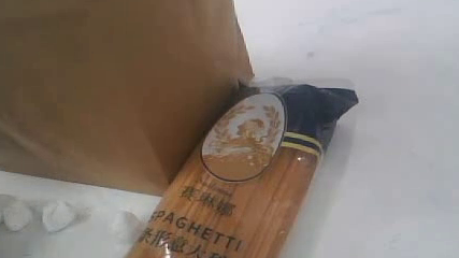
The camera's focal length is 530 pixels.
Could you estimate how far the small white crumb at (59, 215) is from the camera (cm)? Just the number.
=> 35.7
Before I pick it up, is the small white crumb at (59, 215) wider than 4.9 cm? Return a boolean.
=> False
